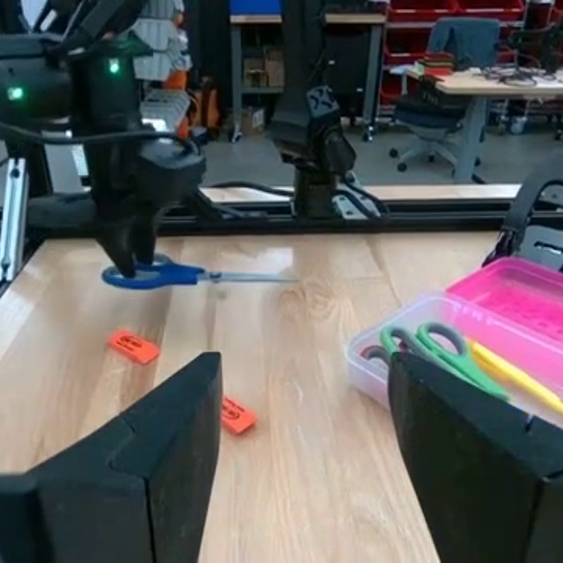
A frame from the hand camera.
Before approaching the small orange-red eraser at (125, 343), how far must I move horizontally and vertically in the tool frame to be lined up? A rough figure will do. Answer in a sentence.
Go 13cm to the left and 15cm down.

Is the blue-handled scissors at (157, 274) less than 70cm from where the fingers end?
Yes.

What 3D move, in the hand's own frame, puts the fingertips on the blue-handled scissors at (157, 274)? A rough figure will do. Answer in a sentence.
It's 11cm to the left, 12cm down and 39cm forward in the gripper's frame.

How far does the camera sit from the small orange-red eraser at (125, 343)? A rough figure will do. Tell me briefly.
Roughly 46cm from the viewpoint.

